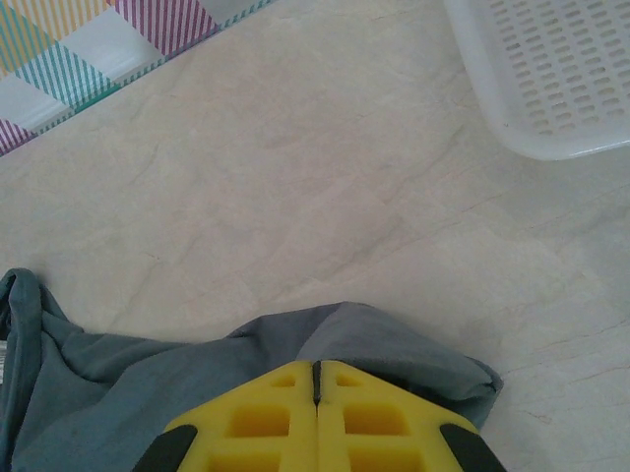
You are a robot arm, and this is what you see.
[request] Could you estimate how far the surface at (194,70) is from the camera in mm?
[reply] 479
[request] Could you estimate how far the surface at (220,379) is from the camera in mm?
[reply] 340
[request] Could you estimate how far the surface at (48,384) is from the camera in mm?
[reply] 410
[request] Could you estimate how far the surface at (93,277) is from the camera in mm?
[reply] 464
